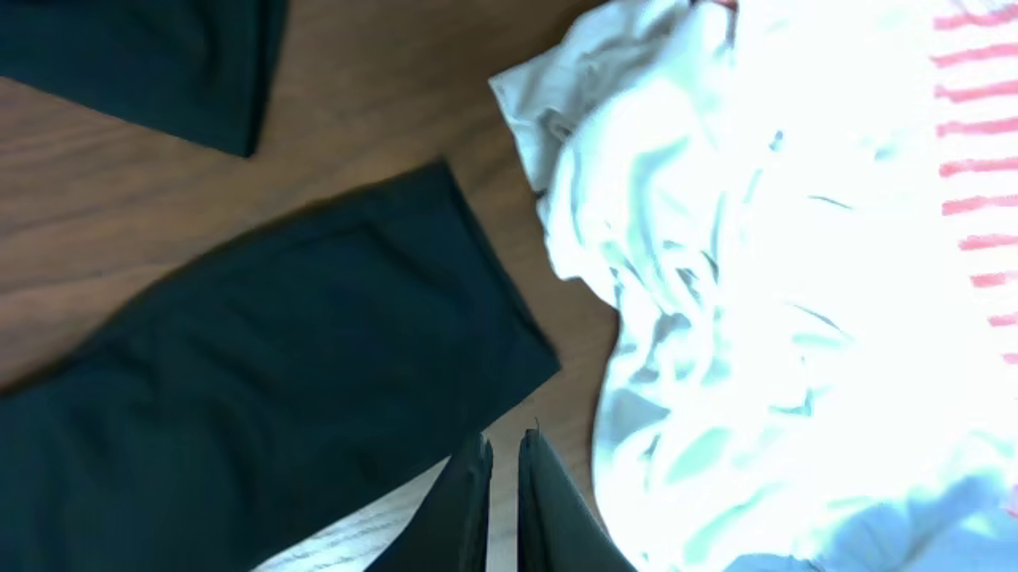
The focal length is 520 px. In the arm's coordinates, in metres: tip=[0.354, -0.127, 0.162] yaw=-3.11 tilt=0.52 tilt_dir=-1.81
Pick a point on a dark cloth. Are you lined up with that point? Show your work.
Dark cloth: pixel (309, 364)
Where the gripper would land: (453, 376)
Error right in the image ~ -0.071 m
Error up in the image ~ 0.006 m
Image right, in the arm's axes = (cos(yaw), sin(yaw)) = (cos(-3.11), sin(-3.11)) = (-1.000, -0.032)
Image up, in the arm's axes = (-sin(yaw), cos(yaw)) = (0.032, -1.000)
Move = error right * image right + error up * image up = -0.071 * (-1.000, -0.032) + 0.006 * (0.032, -1.000) = (0.071, -0.004) m
Target = tip + move = (0.354, -0.127) + (0.071, -0.004) = (0.425, -0.131) m
Distance to move = sqrt(0.071**2 + (-0.004)**2) = 0.071 m
Lined up (within 0.02 m)? 0.071 >= 0.02, so no
